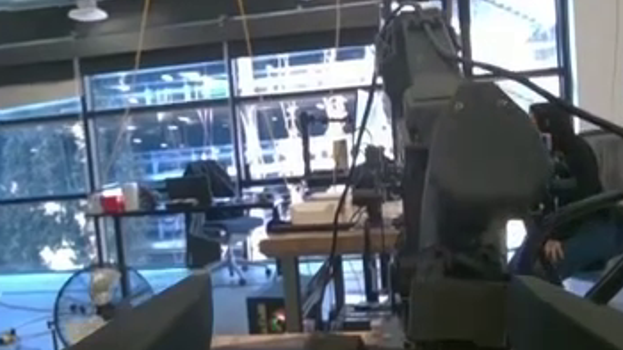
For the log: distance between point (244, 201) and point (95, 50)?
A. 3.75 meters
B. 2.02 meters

B.

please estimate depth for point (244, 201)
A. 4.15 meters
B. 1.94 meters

A.

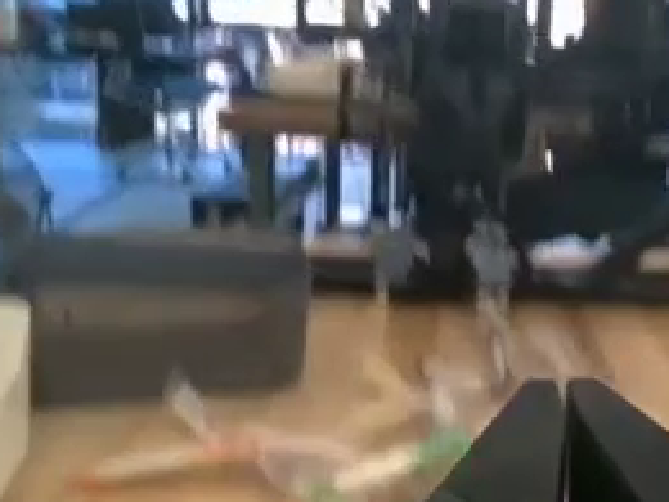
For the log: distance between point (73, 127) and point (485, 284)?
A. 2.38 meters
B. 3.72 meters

B.

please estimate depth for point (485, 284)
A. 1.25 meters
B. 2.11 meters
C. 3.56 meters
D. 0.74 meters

D.

